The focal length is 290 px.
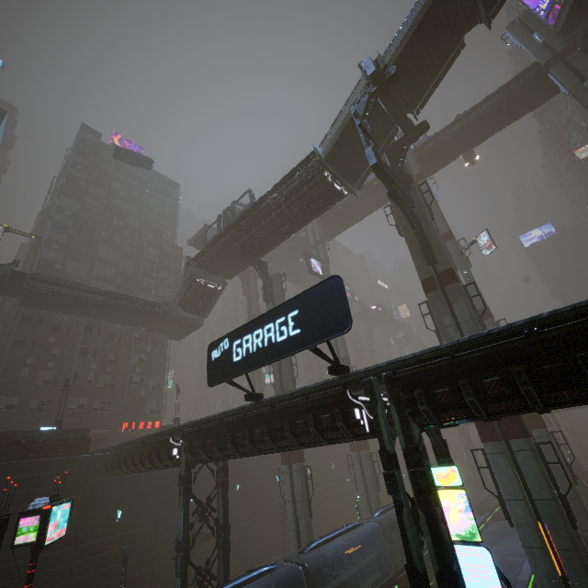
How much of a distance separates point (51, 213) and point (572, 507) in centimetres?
6000

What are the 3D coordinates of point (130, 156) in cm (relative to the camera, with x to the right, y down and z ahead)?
(-2032, -1711, 3662)

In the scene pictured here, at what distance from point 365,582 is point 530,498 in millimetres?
11383

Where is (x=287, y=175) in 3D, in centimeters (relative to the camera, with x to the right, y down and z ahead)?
(-57, -974, 2427)

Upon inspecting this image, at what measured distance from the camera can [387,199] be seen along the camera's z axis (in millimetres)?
44094

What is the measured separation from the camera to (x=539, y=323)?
25.0ft

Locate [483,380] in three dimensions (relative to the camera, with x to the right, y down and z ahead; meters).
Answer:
(5.26, 2.41, 8.16)

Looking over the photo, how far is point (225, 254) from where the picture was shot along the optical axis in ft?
102

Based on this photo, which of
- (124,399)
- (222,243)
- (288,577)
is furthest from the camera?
(124,399)

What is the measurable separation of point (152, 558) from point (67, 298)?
24.6 meters

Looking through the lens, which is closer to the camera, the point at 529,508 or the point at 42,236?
the point at 529,508

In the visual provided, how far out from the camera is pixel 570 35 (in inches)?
1131

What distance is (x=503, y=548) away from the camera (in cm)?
2908

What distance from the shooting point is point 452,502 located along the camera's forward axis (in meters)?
8.29

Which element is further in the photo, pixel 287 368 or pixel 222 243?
pixel 222 243

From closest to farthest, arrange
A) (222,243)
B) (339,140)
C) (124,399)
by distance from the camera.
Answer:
(339,140)
(222,243)
(124,399)

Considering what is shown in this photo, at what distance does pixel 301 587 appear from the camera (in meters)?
14.9

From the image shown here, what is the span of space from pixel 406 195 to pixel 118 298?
3018 centimetres

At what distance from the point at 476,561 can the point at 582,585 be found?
10.0 meters

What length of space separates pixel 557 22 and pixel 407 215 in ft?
91.4

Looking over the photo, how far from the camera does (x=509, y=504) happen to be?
14336mm

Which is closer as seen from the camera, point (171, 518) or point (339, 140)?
point (339, 140)

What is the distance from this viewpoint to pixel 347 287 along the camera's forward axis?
69.0 meters
